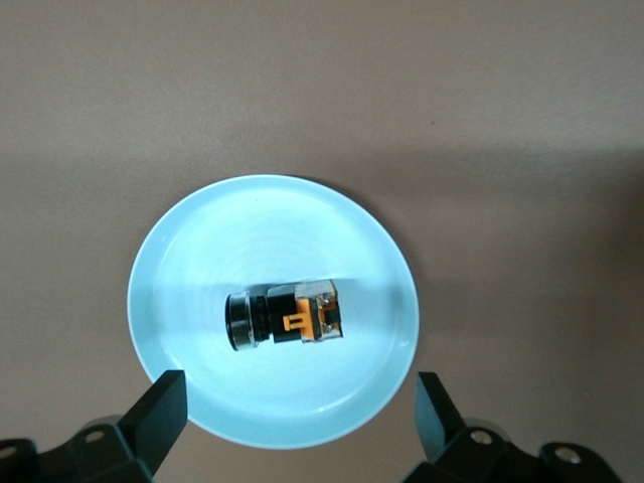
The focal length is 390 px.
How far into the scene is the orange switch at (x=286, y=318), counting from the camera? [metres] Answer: Around 0.225 m
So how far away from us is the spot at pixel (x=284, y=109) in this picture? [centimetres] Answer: Around 23.5 cm
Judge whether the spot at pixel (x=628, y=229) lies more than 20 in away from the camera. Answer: No
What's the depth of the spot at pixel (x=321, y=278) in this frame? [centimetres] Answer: Around 25.5 cm
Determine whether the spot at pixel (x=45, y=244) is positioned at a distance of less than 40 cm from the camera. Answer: Yes
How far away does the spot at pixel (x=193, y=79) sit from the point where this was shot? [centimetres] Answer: Around 23.3 cm
